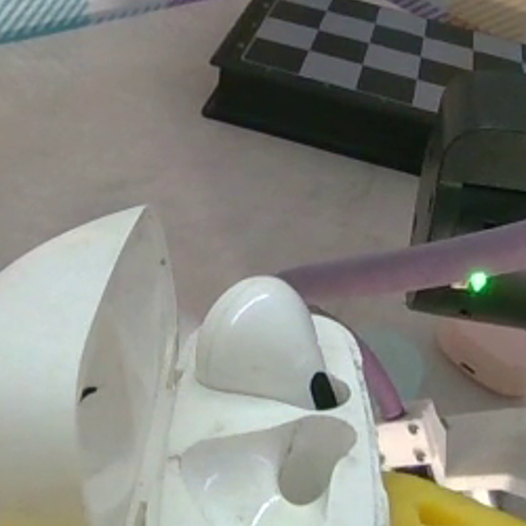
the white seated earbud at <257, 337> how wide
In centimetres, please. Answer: Approx. 1.2 cm.
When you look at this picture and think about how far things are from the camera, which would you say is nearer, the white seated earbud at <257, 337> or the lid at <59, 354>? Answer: The lid.
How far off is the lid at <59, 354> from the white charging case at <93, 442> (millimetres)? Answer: Approx. 7 mm.
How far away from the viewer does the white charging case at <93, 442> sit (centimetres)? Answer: Approx. 6.1 cm.
